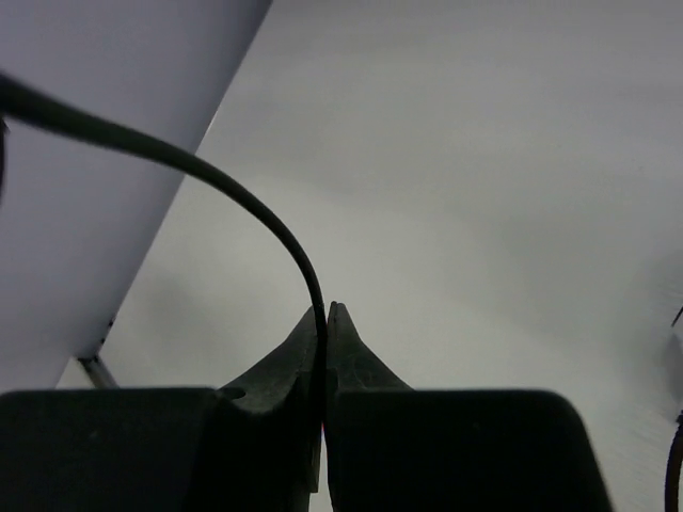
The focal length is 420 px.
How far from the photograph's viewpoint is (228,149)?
22.90 inches

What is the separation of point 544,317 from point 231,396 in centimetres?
26.0

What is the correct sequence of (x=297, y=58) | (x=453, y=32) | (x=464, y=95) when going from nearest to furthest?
(x=464, y=95)
(x=453, y=32)
(x=297, y=58)

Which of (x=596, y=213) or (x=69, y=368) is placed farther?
(x=69, y=368)

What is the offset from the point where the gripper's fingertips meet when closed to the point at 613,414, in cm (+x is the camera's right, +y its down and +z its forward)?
(16.2, 7.1, 9.3)

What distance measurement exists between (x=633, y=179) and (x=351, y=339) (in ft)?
0.854

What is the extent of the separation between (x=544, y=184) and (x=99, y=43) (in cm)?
58.1

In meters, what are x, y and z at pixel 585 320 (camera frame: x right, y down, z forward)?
(0.153, 0.039, 0.265)

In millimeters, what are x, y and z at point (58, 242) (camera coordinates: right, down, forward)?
(-410, -24, 600)

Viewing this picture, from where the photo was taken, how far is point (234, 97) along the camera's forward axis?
61.8 centimetres

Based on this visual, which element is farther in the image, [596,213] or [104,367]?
[104,367]

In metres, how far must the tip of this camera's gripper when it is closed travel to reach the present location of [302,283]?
0.274

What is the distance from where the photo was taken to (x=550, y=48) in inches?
13.28

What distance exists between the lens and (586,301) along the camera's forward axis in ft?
0.880

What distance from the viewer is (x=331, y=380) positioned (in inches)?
3.22

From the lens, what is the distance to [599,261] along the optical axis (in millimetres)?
270

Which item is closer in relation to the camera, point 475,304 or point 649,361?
point 649,361

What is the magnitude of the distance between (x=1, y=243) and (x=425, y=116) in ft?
1.863

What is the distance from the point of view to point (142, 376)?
1.770 ft

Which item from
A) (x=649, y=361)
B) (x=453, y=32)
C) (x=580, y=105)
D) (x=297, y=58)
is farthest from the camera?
(x=297, y=58)

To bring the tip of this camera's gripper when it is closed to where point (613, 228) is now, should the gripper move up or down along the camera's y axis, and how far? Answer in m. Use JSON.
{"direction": "up", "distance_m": 0.039}

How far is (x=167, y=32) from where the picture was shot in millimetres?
605

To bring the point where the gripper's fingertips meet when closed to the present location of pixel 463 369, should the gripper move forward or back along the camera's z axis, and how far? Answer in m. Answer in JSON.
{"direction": "forward", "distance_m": 0.152}

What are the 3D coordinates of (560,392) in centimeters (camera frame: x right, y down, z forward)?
(13.6, 8.3, 26.1)

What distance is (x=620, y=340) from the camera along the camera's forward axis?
0.824 ft

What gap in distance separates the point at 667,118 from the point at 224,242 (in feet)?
1.449

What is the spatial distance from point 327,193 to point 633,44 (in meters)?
0.279
